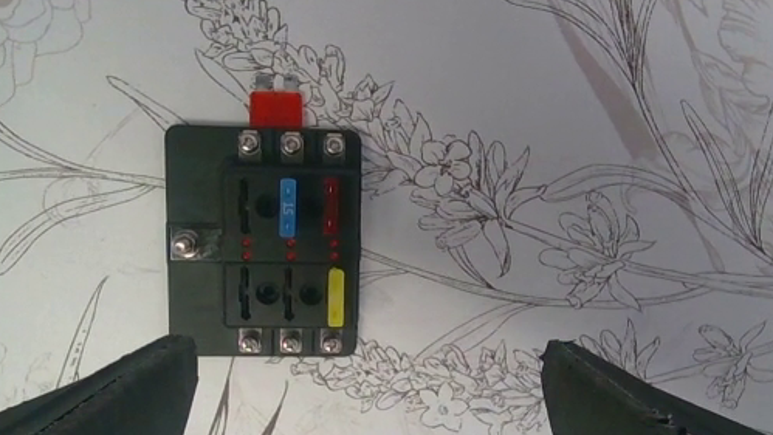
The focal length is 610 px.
does the gripper's pointing line pass within 1 centimetre of the blue fuse at x=288, y=184
Return a boolean. false
Q: lateral offset of the red fuse at x=330, y=219 from the end effector's fingertips. (in centimetres) 1.0 centimetres left
how much do we shift the wrist sideways to center the fingers on the yellow fuse at x=336, y=277
(in centimetres) 0.8 centimetres left
